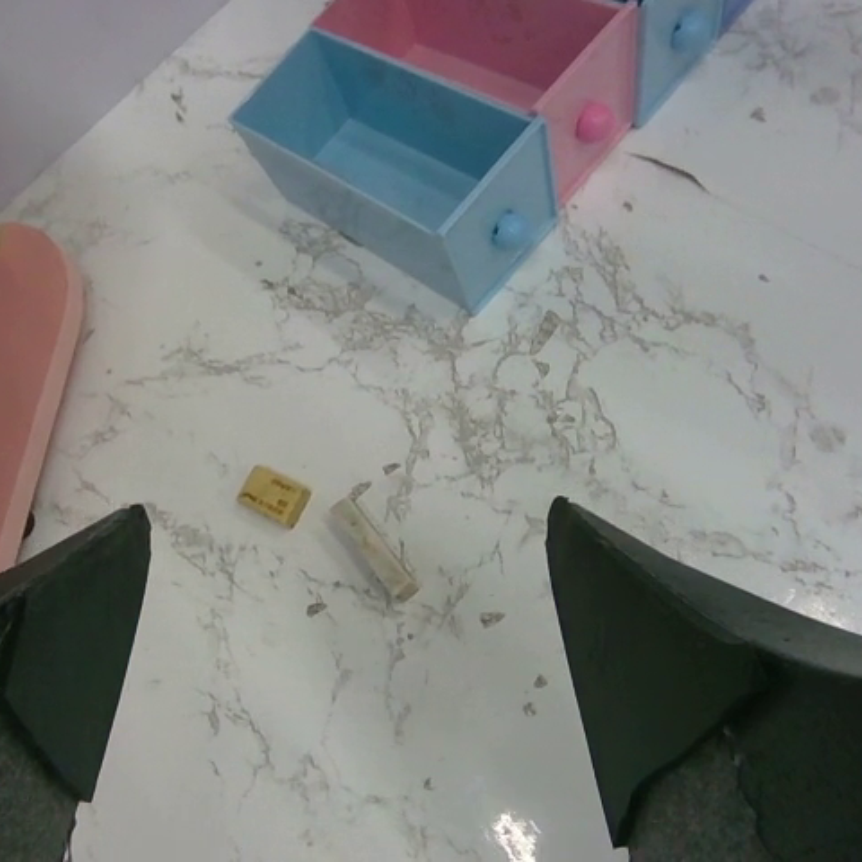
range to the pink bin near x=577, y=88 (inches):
13
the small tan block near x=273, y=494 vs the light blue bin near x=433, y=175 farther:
light blue bin
